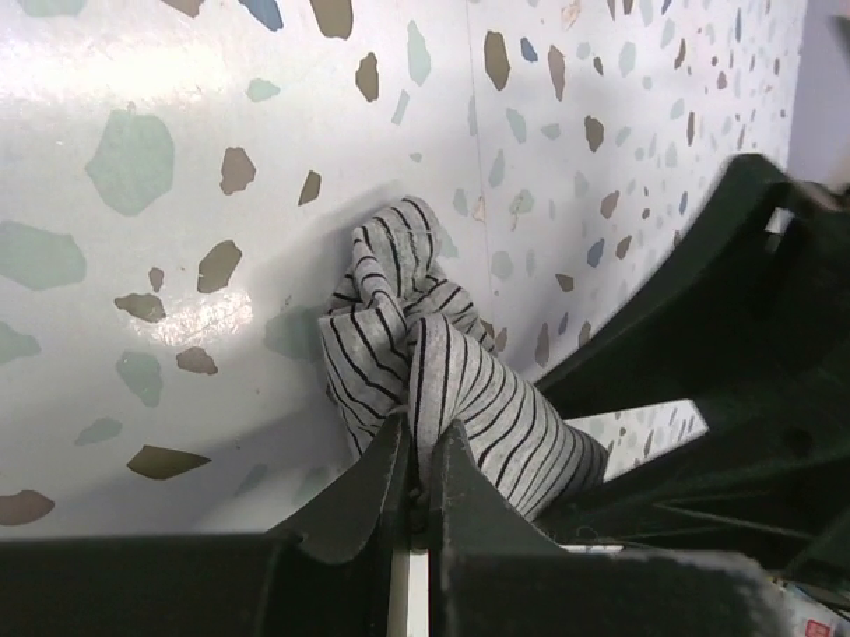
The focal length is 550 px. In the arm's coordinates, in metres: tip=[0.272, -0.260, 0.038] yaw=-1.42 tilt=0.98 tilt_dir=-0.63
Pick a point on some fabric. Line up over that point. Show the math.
Fabric: at (408, 345)
Spot straight below the gripper: (356, 403)
Error right in the picture ≈ -0.002 m
Error up in the picture ≈ 0.023 m
Picture right, in the arm's axes = (cos(yaw), sin(yaw)) = (cos(-1.42), sin(-1.42)) = (0.150, -0.989)
Picture up, in the arm's axes = (-sin(yaw), cos(yaw)) = (0.989, 0.150)
Move = error right × picture right + error up × picture up = -0.002 × (0.150, -0.989) + 0.023 × (0.989, 0.150) = (0.022, 0.005) m
New position = tip + move = (0.272, -0.260) + (0.022, 0.005) = (0.294, -0.255) m
Length of the move = √(0.022² + 0.005²) = 0.023 m
Lined up already (within 0.02 m)? 0.023 ≥ 0.02, so no
